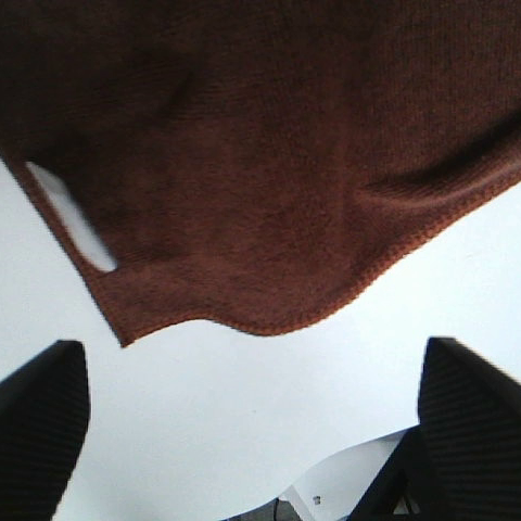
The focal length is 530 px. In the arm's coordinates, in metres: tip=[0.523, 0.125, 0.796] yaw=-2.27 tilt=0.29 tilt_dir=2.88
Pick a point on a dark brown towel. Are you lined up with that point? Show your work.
Dark brown towel: at (257, 152)
Spot straight below the gripper: (230, 237)
Offset right in the image ≈ 0.008 m
Offset up in the image ≈ 0.030 m
Image right, in the arm's axes = (cos(yaw), sin(yaw)) = (cos(-2.27), sin(-2.27)) = (-0.644, -0.765)
Image up, in the arm's axes = (-sin(yaw), cos(yaw)) = (0.765, -0.644)
Move = offset right × image right + offset up × image up = 0.008 × (-0.644, -0.765) + 0.030 × (0.765, -0.644) = (0.018, -0.025) m
Target = tip + move = (0.523, 0.125) + (0.018, -0.025) = (0.541, 0.100) m
Distance to move = √(0.018² + (-0.025)²) = 0.031 m
Lined up (within 0.02 m)? 0.031 ≥ 0.02, so no
